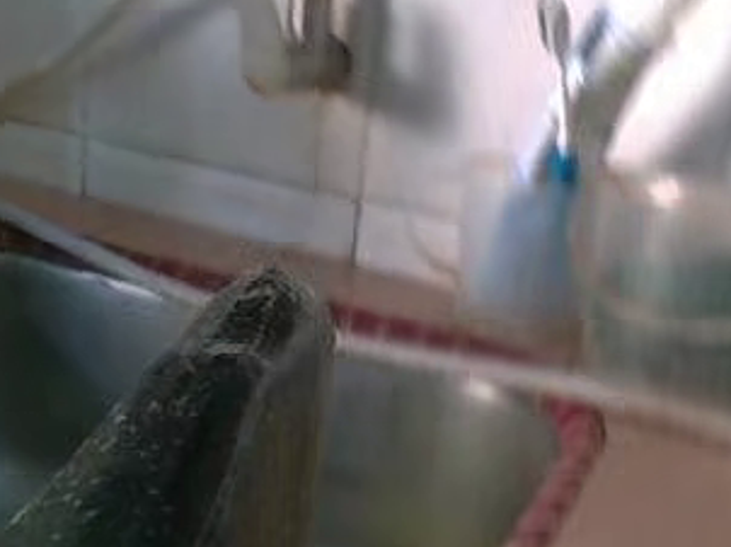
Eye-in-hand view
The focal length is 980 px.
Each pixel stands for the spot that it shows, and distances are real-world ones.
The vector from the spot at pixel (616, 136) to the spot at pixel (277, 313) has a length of 43.8cm.
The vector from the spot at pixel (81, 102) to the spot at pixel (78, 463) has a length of 59.5cm.
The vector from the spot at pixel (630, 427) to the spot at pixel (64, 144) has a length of 41.7cm.
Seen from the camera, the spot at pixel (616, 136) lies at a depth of 49.3cm.
